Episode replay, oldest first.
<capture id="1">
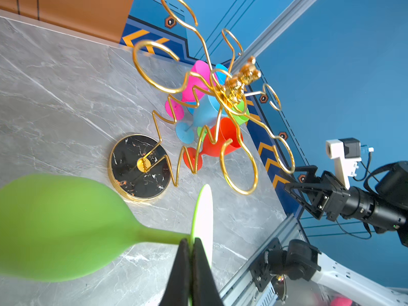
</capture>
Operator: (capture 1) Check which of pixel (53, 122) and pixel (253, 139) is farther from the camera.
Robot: pixel (253, 139)
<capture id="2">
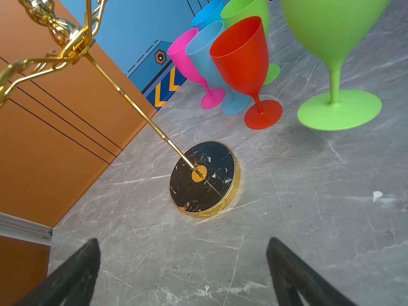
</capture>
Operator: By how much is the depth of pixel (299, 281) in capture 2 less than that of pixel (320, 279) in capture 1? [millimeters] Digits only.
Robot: 404
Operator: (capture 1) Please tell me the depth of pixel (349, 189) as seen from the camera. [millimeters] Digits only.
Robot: 366
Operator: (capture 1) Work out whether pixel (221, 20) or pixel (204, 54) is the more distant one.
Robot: pixel (204, 54)
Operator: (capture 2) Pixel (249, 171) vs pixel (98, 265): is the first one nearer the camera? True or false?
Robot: False.
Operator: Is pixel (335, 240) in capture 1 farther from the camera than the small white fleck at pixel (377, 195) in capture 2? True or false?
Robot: True.
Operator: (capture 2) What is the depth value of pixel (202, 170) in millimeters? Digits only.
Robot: 356
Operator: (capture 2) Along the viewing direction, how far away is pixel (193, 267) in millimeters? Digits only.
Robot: 286
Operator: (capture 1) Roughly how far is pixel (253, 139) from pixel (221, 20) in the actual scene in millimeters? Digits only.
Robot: 526
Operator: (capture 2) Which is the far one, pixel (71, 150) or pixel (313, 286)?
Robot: pixel (71, 150)
